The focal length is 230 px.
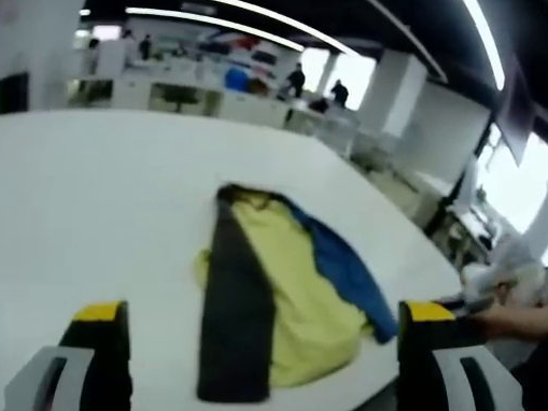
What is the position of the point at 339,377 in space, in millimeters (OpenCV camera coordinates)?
(101, 251, 257)

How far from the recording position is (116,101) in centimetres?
170.1

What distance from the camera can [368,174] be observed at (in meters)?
3.92

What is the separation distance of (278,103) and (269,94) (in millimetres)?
198

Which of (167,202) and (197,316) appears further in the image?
(167,202)

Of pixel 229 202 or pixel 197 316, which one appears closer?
pixel 197 316

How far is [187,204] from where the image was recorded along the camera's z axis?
1.534 feet

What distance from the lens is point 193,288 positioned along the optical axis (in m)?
0.31

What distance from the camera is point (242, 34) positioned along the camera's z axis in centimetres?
615.7

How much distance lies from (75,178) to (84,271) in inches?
11.22

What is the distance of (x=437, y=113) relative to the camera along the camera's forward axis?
12.503 feet

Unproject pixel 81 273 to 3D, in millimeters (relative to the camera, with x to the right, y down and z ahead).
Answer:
(-288, 103, 241)

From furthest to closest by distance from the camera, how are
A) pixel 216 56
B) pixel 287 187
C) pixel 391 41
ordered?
pixel 216 56 → pixel 391 41 → pixel 287 187

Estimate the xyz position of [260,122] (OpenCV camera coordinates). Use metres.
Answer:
(-0.154, -0.959, 2.511)

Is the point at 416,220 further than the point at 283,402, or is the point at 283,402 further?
the point at 416,220

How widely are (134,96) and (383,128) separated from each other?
13.527ft

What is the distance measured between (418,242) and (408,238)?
0.05 m

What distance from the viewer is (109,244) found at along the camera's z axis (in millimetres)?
308

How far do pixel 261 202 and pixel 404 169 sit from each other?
525.7 cm

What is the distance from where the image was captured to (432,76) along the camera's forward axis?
3656 mm

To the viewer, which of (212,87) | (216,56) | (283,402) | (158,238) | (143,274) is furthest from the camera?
(216,56)

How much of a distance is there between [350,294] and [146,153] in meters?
0.64

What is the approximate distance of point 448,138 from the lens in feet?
12.04
